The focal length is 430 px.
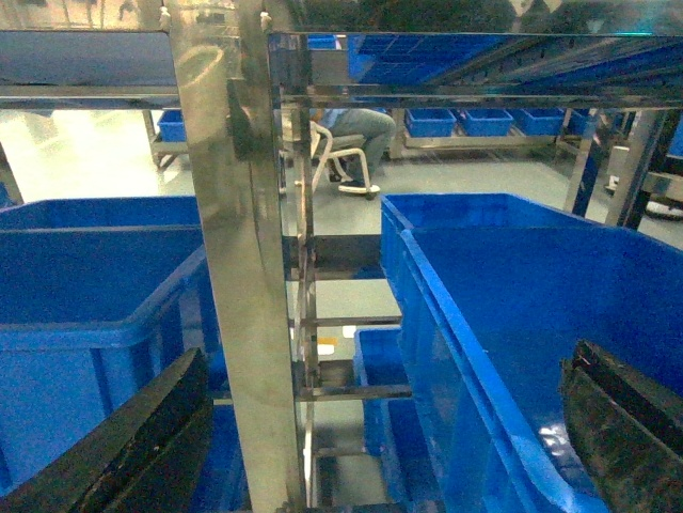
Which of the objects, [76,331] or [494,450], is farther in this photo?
[76,331]

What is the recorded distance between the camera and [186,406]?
0.087 meters

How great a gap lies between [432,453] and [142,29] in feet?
1.314

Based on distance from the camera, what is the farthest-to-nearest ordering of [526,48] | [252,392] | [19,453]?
[19,453], [526,48], [252,392]

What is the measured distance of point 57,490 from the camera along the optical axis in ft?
0.202

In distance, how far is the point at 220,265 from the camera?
0.216 metres

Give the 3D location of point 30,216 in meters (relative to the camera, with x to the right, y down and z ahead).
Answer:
(-0.663, -0.108, 0.898)

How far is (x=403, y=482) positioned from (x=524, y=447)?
0.655 meters

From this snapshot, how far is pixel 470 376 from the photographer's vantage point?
315 mm

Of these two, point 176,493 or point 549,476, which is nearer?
point 176,493

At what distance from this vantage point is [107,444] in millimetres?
69

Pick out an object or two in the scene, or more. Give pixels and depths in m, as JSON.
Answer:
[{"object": "shelf post", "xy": [229, 267], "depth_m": 0.217}]

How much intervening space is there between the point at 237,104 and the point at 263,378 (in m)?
0.152

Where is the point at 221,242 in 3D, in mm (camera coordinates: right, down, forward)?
(-62, -13, 211)

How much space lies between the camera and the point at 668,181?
87.5 cm

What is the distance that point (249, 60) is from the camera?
0.566ft

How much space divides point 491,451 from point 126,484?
0.242 meters

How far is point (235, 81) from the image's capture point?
17.6 cm
